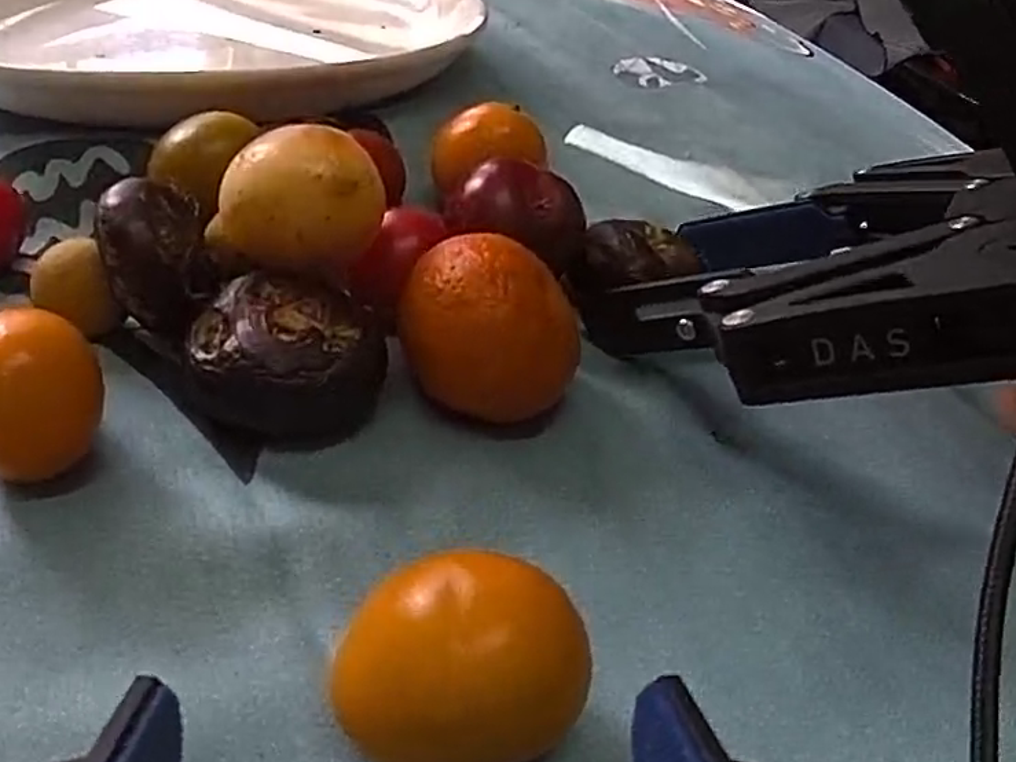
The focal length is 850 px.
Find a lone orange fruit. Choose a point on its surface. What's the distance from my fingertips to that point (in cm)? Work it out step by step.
Where the fingertips would meet: pixel (403, 690), depth ≈ 13.1 cm
Lone orange fruit: pixel (461, 665), depth ≈ 12.1 cm
Ahead = object depth − fingertip depth = 12.1 − 13.1 = -1.0 cm
Right of the fingertips ≈ 0.8 cm
Down from the fingertips ≈ -0.6 cm
Total distance = √(ahead² + right² + down²) = √((-1.0)² + 0.8² + (-0.6)²) = 1.4 cm
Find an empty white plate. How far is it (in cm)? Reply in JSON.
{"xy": [200, 32], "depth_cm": 34.4}
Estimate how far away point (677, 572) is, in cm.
17.3
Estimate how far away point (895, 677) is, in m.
0.15
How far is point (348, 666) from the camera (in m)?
0.13
